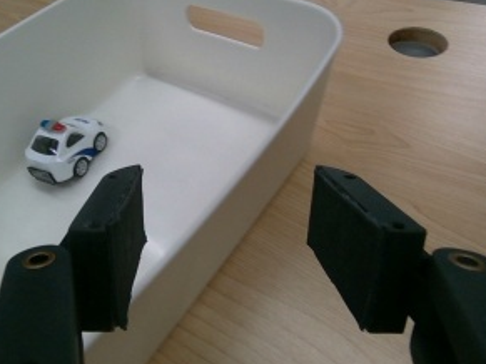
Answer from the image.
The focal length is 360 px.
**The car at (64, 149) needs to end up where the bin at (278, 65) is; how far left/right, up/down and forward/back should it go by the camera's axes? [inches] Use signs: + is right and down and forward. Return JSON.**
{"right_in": 6.0, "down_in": -2.4, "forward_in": 0.1}

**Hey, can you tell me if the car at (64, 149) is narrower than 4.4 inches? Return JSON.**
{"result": true}

